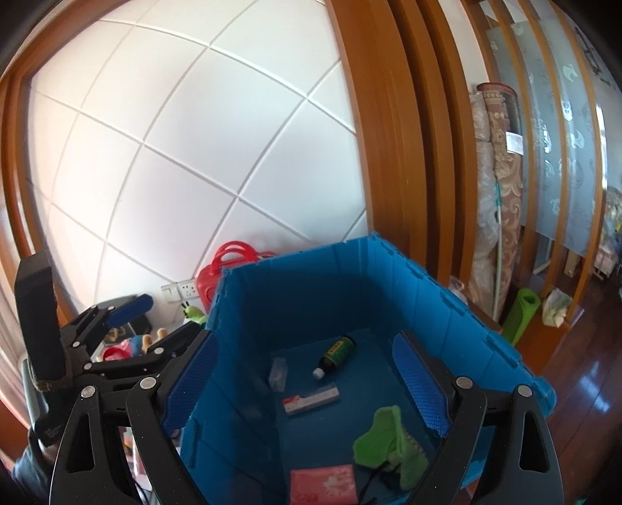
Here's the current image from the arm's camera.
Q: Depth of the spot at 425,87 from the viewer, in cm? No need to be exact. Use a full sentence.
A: The distance from the camera to the spot at 425,87 is 57 cm.
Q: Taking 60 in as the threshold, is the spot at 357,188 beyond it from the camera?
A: No.
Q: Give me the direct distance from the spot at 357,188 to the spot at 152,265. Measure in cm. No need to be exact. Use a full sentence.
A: The spot at 357,188 and the spot at 152,265 are 85 cm apart.
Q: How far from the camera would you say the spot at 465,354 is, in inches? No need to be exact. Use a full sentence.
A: The camera sees the spot at 465,354 at a depth of 11 in.
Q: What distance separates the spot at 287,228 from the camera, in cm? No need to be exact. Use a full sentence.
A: The camera sees the spot at 287,228 at a depth of 87 cm.
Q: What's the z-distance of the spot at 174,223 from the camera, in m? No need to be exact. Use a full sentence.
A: The camera sees the spot at 174,223 at a depth of 0.78 m.
